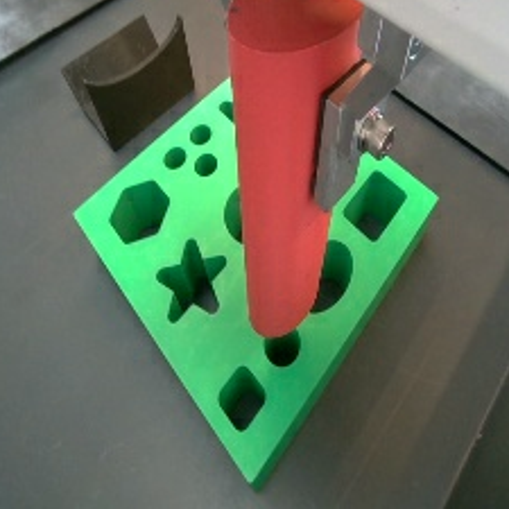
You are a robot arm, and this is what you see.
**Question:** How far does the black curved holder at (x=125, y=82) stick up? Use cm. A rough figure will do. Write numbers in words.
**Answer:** seven centimetres

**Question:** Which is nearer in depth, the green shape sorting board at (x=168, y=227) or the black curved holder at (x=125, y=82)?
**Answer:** the green shape sorting board

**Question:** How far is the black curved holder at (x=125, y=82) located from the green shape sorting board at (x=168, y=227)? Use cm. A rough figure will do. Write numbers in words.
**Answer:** sixteen centimetres

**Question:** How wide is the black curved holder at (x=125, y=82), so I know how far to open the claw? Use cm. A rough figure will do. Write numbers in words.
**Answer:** fourteen centimetres

